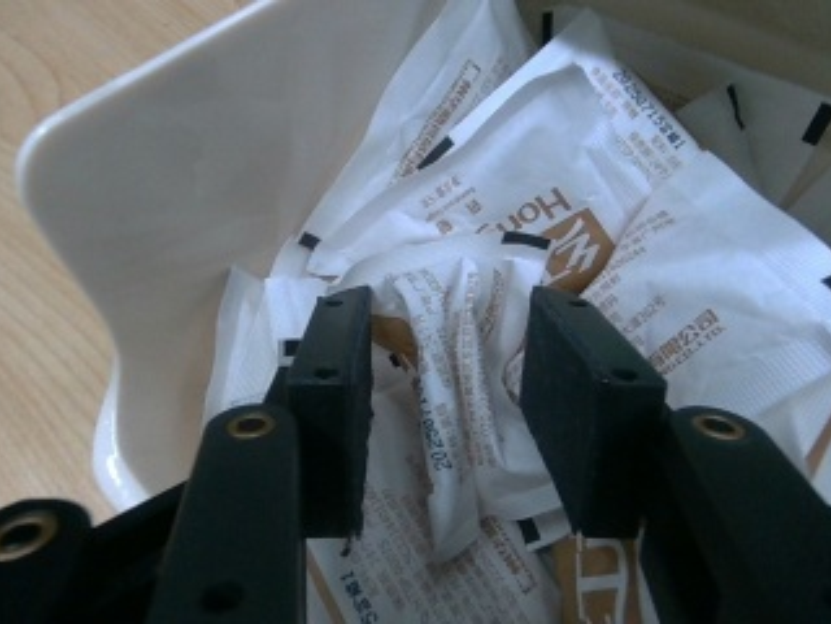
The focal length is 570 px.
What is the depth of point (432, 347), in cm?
9.8
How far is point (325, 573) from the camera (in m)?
0.08
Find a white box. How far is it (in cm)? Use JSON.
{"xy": [167, 167], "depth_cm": 8.7}
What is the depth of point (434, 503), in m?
0.09
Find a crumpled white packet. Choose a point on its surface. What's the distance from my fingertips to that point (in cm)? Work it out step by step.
Where the fingertips would meet: at (438, 355), depth ≈ 11.2 cm
Crumpled white packet: at (450, 391), depth ≈ 9.7 cm
Ahead = object depth − fingertip depth = 9.7 − 11.2 = -1.5 cm
Right of the fingertips ≈ 0.1 cm
Down from the fingertips ≈ 0.5 cm
Straight-line distance = √(ahead² + right² + down²) = √((-1.5)² + 0.1² + 0.5²) = 1.6 cm
